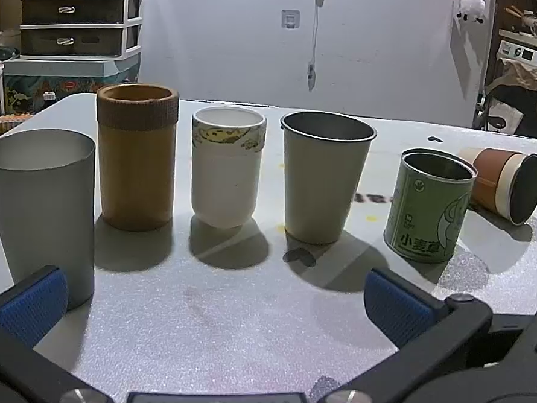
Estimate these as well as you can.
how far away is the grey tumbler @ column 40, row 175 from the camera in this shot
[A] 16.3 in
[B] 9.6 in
[B]
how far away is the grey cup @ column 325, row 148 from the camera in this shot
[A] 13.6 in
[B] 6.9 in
[A]
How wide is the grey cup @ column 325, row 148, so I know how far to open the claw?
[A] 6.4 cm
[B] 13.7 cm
[A]
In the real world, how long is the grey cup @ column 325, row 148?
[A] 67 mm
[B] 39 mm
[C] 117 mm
[C]
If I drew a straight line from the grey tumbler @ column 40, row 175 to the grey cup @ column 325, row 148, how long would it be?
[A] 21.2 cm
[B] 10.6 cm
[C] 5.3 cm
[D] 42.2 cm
[A]
